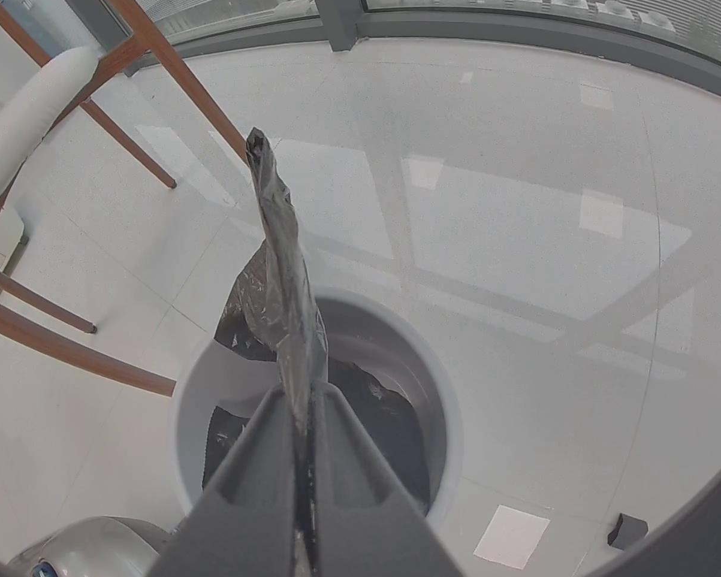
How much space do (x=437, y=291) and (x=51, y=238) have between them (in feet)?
4.36

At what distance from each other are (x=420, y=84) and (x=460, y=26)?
240 mm

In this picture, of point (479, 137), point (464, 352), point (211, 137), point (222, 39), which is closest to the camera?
point (464, 352)

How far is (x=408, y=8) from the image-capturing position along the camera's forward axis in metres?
0.68

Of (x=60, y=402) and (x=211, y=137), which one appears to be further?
(x=211, y=137)

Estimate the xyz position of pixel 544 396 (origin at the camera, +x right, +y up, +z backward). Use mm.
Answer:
(244, -148, -391)

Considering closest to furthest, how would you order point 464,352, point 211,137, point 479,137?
point 464,352 → point 479,137 → point 211,137

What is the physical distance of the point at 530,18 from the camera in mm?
584

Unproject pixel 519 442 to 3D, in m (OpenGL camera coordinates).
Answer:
(0.208, -0.202, -0.379)

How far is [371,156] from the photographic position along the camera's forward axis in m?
0.60

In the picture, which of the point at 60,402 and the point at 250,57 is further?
the point at 250,57

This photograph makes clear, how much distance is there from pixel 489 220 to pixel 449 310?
6.53 inches

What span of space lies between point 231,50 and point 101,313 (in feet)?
3.83

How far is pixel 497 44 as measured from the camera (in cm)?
64.4

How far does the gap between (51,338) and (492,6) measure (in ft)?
3.68

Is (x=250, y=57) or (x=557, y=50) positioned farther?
(x=250, y=57)

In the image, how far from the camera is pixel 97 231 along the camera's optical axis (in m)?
0.74

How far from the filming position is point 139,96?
1.09m

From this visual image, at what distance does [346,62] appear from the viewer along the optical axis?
75.5cm

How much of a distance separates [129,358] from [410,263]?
23.64 inches

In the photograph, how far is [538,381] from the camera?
0.40 metres

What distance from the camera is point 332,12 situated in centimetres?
63.1

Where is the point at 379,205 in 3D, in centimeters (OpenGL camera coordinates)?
(3.6, 14.8, -55.5)
